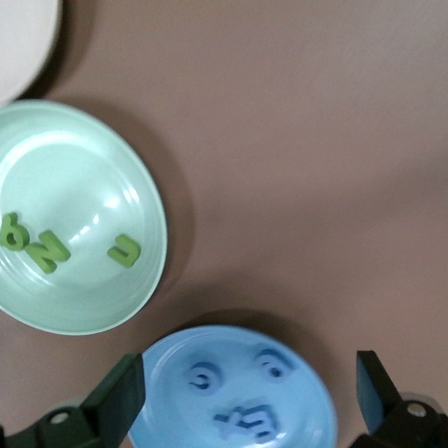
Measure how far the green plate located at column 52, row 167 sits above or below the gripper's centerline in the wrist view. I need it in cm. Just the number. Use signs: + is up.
+9.2
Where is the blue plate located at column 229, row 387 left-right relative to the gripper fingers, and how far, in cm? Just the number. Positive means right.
-3.1
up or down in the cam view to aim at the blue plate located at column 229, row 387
down
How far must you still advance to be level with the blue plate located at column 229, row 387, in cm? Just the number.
16.0
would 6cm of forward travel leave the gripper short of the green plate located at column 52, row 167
Yep
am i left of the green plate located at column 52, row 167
Nope
